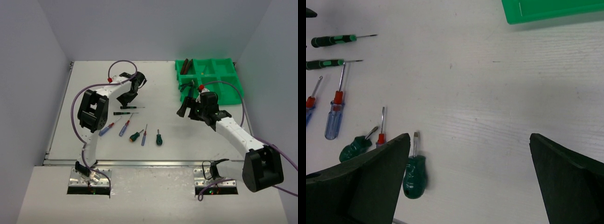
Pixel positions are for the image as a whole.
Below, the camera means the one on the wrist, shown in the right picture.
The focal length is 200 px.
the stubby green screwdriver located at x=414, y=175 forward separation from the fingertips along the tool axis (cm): 4
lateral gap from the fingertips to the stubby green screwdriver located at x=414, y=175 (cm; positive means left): 8
